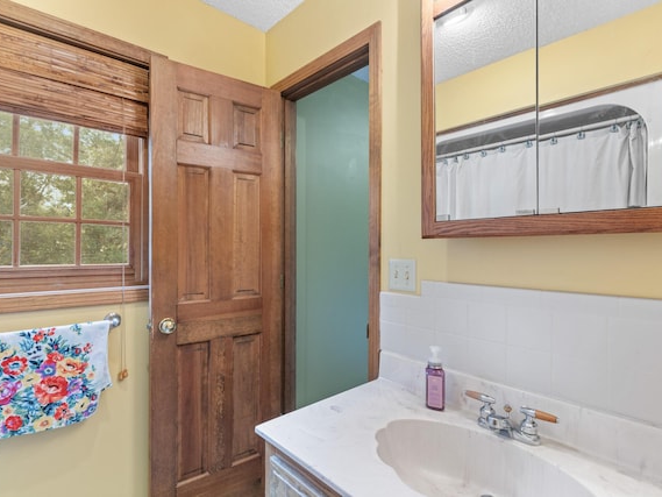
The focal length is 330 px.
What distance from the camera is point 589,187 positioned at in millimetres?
787

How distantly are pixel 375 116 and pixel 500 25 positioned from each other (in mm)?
474

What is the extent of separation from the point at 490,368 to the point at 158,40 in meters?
1.85

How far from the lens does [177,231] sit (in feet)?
4.61

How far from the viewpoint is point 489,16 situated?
3.15 feet

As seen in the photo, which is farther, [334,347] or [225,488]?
[334,347]

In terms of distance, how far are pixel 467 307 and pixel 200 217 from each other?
115cm

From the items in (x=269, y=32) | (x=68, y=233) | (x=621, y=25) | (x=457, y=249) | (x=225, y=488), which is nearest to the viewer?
(x=621, y=25)

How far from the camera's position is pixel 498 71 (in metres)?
0.95

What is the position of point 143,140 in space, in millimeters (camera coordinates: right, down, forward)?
(-855, -492, 1475)

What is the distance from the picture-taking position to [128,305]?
4.62 ft

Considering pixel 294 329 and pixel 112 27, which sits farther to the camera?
pixel 294 329

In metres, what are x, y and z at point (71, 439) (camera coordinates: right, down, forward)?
(-1.02, 0.75, 1.26)

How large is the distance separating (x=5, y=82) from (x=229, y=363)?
1.39 m

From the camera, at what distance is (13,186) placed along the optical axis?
46.7 inches

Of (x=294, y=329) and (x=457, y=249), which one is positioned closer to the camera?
(x=457, y=249)

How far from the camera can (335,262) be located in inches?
87.3

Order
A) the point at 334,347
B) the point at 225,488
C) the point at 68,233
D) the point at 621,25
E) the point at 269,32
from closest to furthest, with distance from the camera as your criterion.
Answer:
the point at 621,25, the point at 68,233, the point at 225,488, the point at 269,32, the point at 334,347

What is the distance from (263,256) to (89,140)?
0.89 meters

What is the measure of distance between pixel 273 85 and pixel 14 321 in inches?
61.0

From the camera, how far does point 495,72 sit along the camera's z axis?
3.14 ft

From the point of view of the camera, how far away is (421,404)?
103 cm

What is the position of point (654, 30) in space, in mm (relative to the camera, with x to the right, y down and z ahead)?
(668, -451, 717)
